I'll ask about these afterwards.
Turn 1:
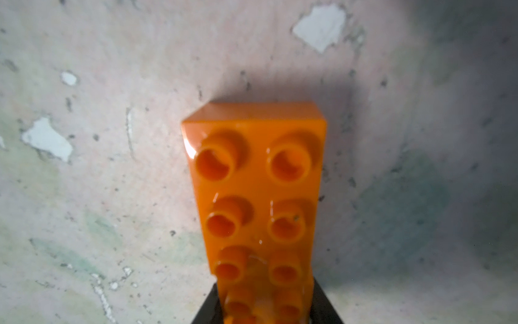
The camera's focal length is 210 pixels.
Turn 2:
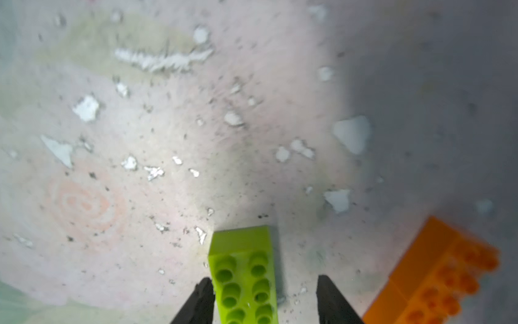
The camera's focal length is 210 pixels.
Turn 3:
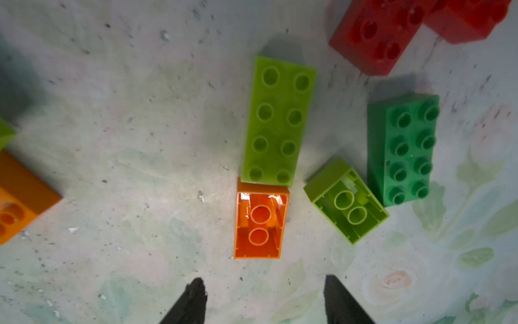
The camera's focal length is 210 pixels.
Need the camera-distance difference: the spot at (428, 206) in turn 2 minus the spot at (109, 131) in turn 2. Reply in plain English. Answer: The spot at (428, 206) in turn 2 is farther by 0.024 metres.
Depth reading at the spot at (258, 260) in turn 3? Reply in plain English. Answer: It's about 0.172 metres away.
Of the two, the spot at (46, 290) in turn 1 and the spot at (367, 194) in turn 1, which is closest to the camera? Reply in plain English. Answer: The spot at (367, 194) in turn 1 sits closer.
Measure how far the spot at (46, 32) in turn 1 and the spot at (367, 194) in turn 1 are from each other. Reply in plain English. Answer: Straight line: 0.108 metres.
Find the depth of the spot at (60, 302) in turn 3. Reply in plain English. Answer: Maybe 0.168 metres.
